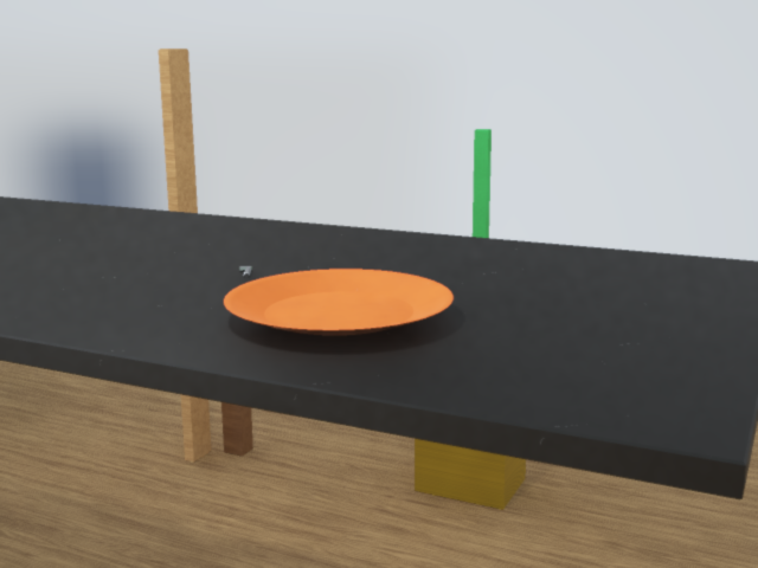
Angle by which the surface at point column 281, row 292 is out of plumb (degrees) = 68 deg
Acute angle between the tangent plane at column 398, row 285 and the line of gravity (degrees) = 66 deg
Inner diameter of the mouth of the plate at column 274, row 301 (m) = 0.243 m
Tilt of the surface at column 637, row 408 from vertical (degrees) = 90 deg
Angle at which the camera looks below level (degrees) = 15 deg
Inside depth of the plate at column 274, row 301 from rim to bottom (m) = 0.017 m
